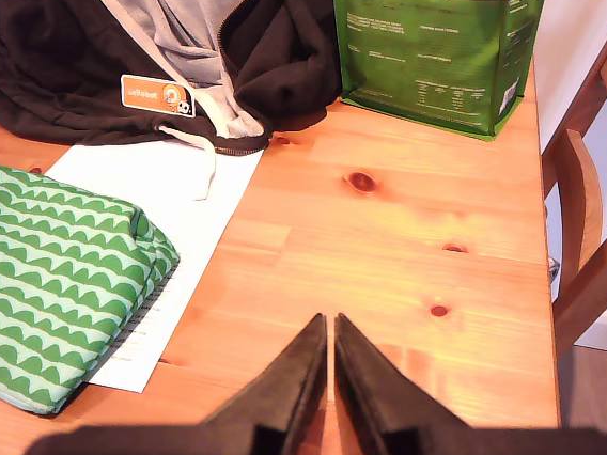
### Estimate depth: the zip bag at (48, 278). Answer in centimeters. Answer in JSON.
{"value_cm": 34.7}

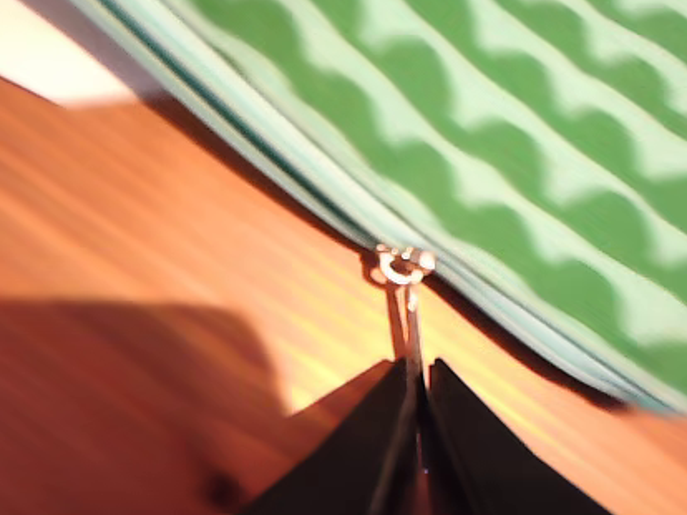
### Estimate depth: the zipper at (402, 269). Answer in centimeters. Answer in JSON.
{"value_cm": 14.1}

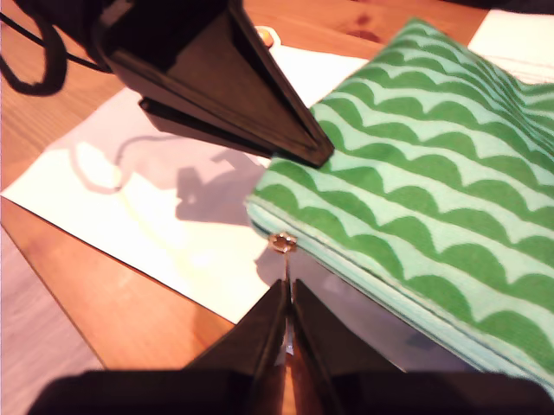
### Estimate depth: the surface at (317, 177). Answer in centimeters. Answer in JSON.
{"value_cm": 14.9}

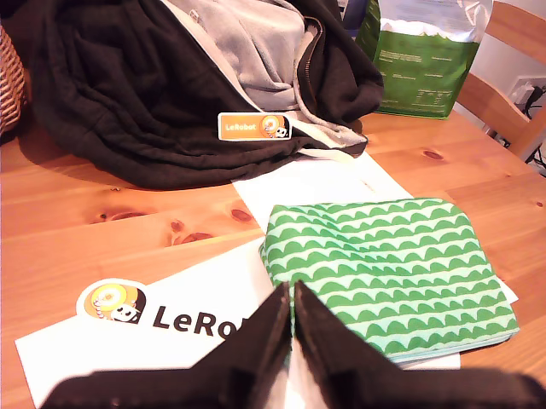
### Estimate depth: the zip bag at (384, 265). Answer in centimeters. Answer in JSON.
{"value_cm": 33.5}

